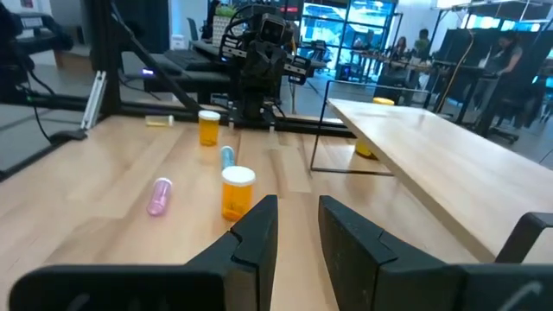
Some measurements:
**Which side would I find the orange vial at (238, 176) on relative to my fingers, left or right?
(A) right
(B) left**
(B)

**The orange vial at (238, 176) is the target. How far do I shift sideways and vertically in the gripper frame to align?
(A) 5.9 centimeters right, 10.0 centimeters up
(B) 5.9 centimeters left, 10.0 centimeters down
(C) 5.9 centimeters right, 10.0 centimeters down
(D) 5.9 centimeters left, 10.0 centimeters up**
(B)

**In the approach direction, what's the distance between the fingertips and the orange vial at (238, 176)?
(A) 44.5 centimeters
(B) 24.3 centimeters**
(B)

